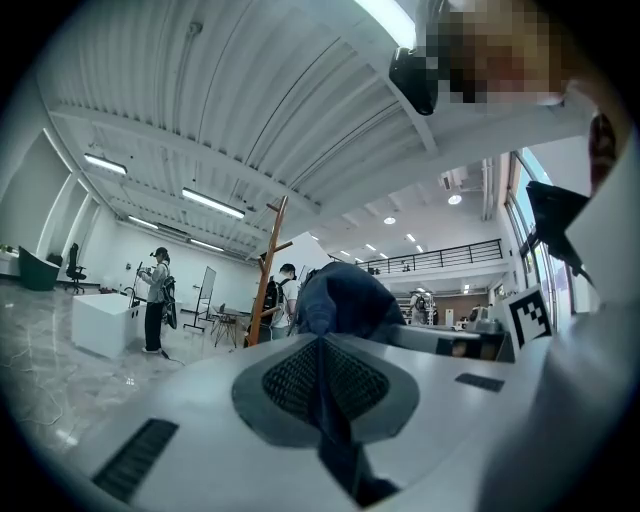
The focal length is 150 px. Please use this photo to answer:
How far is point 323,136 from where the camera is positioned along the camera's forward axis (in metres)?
1.421

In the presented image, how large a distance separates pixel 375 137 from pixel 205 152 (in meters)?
2.127

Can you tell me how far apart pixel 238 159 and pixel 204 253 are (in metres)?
5.138

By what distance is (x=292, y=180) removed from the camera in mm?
2124

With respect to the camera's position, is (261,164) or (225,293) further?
(225,293)

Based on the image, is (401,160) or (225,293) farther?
(225,293)

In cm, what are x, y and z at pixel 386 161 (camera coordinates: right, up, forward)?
(83.8, 118.8, 161.0)

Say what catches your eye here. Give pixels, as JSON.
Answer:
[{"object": "cap", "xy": [346, 295]}, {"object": "coat rack", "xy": [267, 271]}]

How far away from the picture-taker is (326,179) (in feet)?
6.724

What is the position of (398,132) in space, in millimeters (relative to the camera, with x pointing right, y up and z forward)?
(840, 1320, 1224)

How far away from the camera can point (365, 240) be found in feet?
23.079

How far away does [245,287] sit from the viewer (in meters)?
6.295

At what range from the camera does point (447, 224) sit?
17.690 feet

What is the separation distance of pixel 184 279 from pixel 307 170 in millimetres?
6122

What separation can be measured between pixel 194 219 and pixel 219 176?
246.0cm

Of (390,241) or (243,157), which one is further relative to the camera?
(390,241)

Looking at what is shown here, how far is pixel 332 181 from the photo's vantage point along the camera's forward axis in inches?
81.45

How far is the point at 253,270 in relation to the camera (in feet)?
21.743
